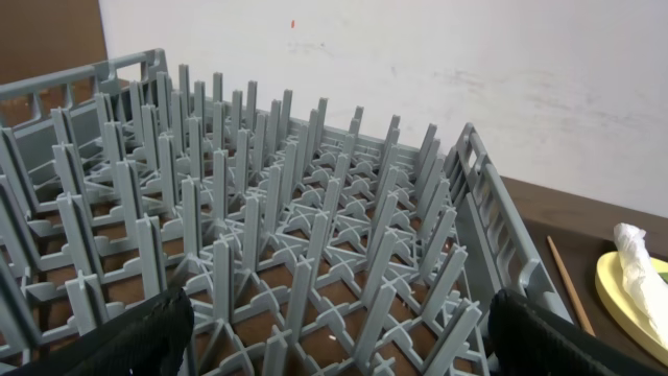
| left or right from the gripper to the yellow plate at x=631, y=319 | right |
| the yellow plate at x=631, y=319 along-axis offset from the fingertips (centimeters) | 17.6 |
